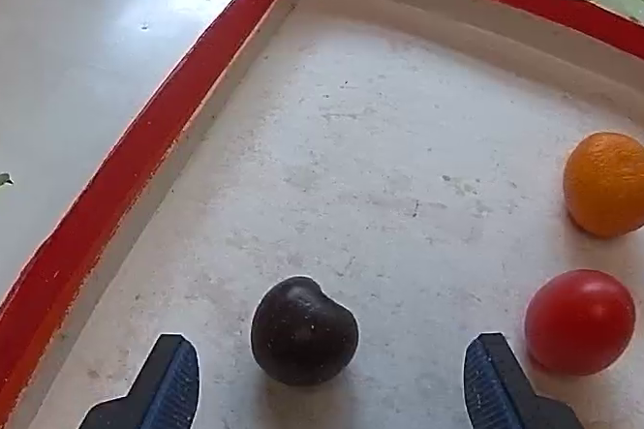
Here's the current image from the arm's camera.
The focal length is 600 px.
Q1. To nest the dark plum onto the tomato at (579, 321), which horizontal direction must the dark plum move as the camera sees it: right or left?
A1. Right.

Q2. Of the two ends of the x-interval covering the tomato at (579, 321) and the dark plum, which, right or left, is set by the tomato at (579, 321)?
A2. Right.

